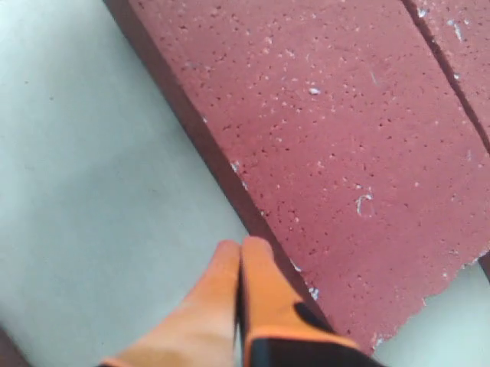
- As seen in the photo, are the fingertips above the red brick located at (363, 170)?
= no
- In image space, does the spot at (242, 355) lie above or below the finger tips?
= below
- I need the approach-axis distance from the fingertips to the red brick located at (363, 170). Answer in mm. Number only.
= 62
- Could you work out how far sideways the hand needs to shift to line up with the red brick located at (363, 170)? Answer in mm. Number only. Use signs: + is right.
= 57
